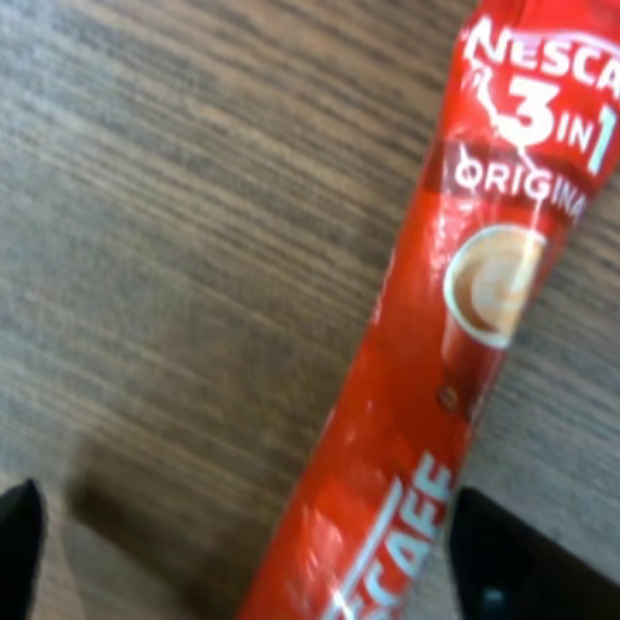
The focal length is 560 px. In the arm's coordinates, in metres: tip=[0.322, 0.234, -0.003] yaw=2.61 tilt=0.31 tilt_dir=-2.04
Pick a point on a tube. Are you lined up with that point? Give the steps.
Tube: at (564, 66)
Where the gripper would land: (246, 484)
Offset right in the image ≈ 0.043 m
Offset up in the image ≈ 0.069 m
Image right, in the arm's axes = (cos(yaw), sin(yaw)) = (cos(2.61), sin(2.61)) = (-0.862, 0.507)
Image up, in the arm's axes = (-sin(yaw), cos(yaw)) = (-0.507, -0.862)
Move = offset right × image right + offset up × image up = 0.043 × (-0.862, 0.507) + 0.069 × (-0.507, -0.862) = (-0.072, -0.038) m
New position = tip + move = (0.322, 0.234) + (-0.072, -0.038) = (0.250, 0.196) m
Length of the move = √((-0.072)² + (-0.038)²) = 0.081 m
Lined up (within 0.02 m)? 0.081 ≥ 0.02, so no
